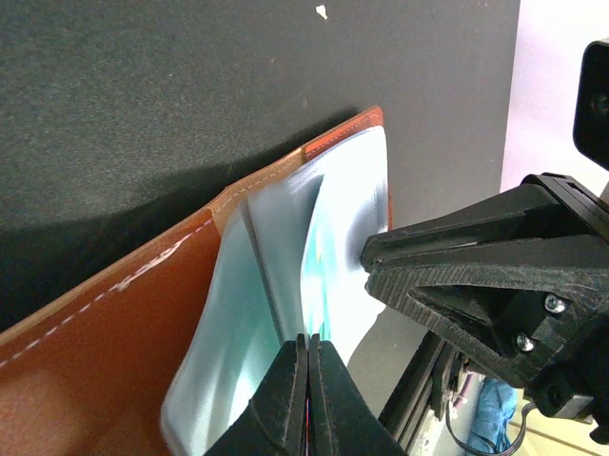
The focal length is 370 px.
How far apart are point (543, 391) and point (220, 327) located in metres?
0.128

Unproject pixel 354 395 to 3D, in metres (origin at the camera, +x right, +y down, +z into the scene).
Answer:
(0.008, 0.028, 0.064)

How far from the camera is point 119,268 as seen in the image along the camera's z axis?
0.072 m

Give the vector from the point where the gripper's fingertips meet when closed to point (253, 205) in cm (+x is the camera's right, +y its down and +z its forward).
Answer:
(-1.5, -4.0, 0.4)

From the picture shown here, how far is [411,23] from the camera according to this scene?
7.32 inches

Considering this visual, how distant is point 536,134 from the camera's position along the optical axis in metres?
0.566

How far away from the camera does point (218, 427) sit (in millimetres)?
102

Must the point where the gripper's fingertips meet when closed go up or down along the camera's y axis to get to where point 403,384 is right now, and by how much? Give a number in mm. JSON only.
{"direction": "down", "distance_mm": 87}

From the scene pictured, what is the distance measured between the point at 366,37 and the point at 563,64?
0.520m

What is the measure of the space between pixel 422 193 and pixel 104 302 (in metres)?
0.208

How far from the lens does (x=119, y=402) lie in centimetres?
7.7

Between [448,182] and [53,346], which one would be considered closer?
[53,346]

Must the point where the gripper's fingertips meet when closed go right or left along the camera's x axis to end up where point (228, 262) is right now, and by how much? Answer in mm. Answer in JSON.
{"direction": "left", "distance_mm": 20}

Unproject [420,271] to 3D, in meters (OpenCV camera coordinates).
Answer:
(0.041, 0.015, 0.134)

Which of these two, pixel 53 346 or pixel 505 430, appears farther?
pixel 505 430

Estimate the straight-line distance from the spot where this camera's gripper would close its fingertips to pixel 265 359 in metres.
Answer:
0.026

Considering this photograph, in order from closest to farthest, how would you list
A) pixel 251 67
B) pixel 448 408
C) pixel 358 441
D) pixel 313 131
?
pixel 358 441, pixel 251 67, pixel 313 131, pixel 448 408

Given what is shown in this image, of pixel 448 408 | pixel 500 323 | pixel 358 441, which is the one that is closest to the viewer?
pixel 358 441

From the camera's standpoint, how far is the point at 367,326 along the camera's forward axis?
7.01 inches

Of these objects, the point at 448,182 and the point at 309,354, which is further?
the point at 448,182

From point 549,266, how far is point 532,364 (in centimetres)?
4.3

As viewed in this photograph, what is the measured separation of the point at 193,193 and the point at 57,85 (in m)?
0.035

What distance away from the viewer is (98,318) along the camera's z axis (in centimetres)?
7.0

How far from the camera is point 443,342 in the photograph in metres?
0.364

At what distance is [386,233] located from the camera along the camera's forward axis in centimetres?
15.2

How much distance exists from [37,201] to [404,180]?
0.591ft

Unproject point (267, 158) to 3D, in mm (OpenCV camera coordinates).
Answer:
(-11, -21, 110)
